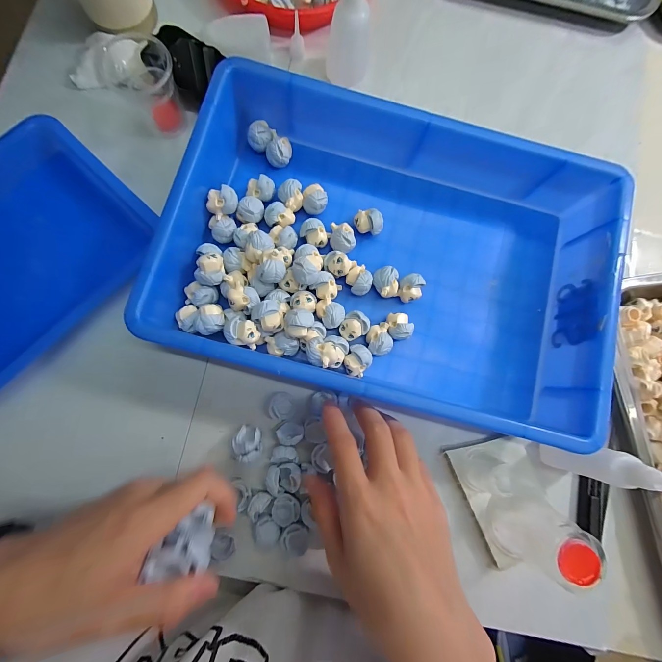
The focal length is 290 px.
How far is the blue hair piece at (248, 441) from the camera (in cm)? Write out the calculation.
Endpoints: (246, 424), (246, 463)
True size: about 3.3 cm
Size in pixels = 463 - 424 = 39 px
Depth = focal length * true size / size in pixels = 290 * 3.3 / 39 = 24.5 cm
